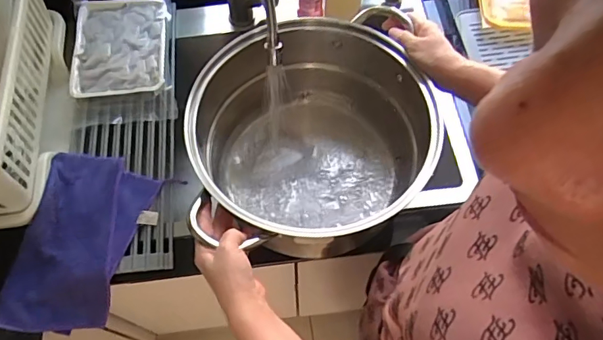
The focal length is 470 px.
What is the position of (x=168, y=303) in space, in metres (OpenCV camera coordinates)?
(-0.353, 0.353, 1.228)

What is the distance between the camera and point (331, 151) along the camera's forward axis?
0.752m

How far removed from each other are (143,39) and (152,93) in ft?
0.384

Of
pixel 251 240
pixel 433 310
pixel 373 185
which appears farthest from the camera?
pixel 373 185

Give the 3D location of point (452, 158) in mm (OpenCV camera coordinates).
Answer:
(227, -17, 722)

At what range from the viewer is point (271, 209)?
70.5cm

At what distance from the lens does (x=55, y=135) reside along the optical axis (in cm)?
75.9

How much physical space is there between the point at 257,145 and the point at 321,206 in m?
0.141

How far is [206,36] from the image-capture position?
873 mm

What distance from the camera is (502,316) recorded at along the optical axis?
0.258 m

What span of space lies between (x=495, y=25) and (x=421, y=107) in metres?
0.303

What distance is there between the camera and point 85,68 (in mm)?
788

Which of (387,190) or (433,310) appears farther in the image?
(387,190)

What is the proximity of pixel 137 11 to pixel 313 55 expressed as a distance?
0.355 metres

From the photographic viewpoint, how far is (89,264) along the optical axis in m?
0.655

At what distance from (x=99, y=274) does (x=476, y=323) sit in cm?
55.8

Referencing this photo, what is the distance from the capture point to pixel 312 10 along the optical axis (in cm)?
86.3

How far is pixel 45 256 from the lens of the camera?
638 millimetres

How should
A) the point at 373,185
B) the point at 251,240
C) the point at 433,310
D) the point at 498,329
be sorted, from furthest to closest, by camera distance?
the point at 373,185
the point at 251,240
the point at 433,310
the point at 498,329

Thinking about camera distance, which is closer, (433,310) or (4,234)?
(433,310)

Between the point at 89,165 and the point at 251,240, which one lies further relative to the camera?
the point at 89,165

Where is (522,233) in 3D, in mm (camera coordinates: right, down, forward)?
(133, 38, 289)

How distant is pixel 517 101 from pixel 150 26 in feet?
2.774
